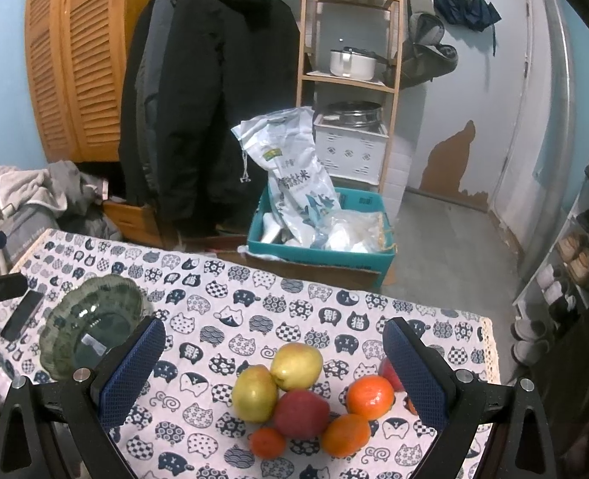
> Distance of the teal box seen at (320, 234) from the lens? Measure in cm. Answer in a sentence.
That's 64.2 centimetres.
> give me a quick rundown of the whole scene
A table with a printed cloth holds a group of fruit, a glass bowl and a phone, with two dark gripper arms reaching in from the bottom. Behind it are hanging jackets, a slatted wooden cabinet, a bin with bags in it and a rack with cookware. Shoes sit on a rack at the right, and there's a door with peeling paint at the back.
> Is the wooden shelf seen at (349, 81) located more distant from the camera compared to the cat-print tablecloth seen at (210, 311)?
Yes.
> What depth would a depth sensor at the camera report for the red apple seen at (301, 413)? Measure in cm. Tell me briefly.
Maybe 26.0 centimetres.
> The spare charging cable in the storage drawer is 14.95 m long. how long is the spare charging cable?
The spare charging cable is 14.95 m long.
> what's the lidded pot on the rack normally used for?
cooking food
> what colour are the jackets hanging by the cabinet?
They're mostly black, with some grey.
